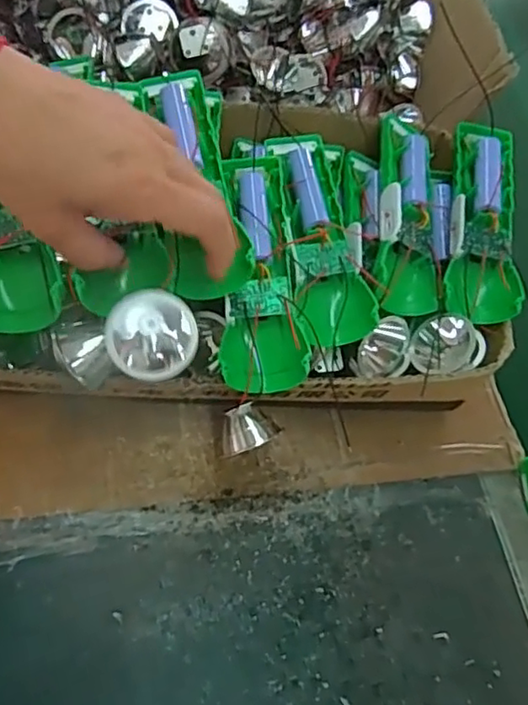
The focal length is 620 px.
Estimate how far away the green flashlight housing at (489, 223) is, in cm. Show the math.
Edge pixels: (475, 123), (486, 325)
Physical span ≈ 14.4 cm
Apparent span = √((486 − 475)² + (325 − 123)²) = 202 px
Depth = focal length × physical span ÷ apparent span = 620 × 14.4 ÷ 202 = 44.2 cm
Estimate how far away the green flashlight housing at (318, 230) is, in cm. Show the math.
Edge pixels: (280, 138), (351, 344)
Physical span ≈ 14.8 cm
Apparent span = √((351 − 280)² + (344 − 138)²) = 218 px
Depth = focal length × physical span ÷ apparent span = 620 × 14.8 ÷ 218 = 42.1 cm
